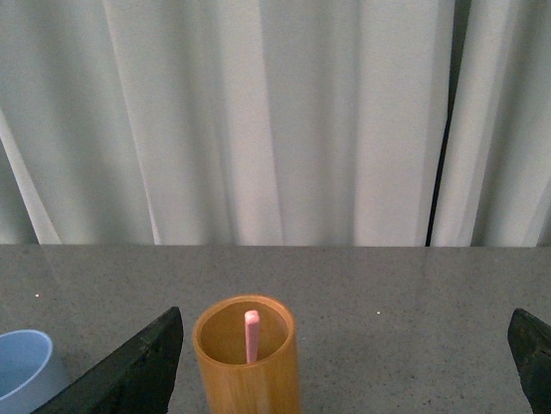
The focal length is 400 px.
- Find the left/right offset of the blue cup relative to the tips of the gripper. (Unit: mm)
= left: 217
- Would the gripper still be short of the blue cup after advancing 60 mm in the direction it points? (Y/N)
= Y
